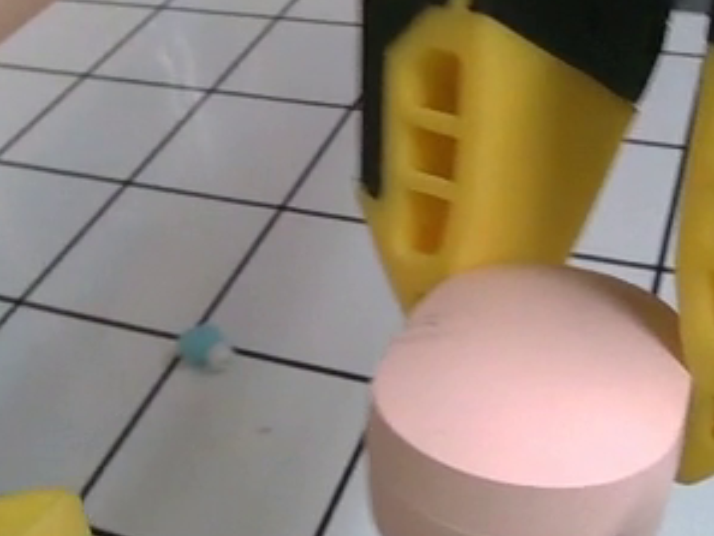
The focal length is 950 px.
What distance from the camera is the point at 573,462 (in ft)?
0.355

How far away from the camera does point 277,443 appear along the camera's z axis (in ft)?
1.318

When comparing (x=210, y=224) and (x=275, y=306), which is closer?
(x=275, y=306)

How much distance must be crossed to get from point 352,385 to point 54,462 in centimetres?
12.8

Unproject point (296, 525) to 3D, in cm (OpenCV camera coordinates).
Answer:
(-2.2, 9.7, 37.1)

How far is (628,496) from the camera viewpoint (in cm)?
10.8

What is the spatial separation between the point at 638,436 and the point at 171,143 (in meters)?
0.496

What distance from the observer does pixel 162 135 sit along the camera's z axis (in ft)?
1.922

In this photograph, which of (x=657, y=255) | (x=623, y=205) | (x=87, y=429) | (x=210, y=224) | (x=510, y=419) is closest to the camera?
(x=510, y=419)

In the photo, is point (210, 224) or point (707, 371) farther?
point (210, 224)

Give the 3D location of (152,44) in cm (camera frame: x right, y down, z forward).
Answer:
(-14.6, -16.0, 67.7)

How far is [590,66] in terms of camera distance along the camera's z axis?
0.529 ft

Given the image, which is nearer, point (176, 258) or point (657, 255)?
point (657, 255)

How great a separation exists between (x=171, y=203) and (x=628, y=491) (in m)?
0.451

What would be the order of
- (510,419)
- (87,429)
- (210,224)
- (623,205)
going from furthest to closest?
(210,224) > (623,205) > (87,429) > (510,419)

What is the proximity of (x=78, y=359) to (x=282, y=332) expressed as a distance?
96 millimetres

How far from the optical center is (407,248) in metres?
0.159

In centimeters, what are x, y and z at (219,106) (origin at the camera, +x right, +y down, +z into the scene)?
(-8.6, -10.2, 60.1)

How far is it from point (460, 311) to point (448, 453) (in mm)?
30

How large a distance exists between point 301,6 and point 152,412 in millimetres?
373

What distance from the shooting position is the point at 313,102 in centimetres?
59.3

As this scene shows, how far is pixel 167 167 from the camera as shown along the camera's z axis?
22.07 inches

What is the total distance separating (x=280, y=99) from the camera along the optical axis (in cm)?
60.0
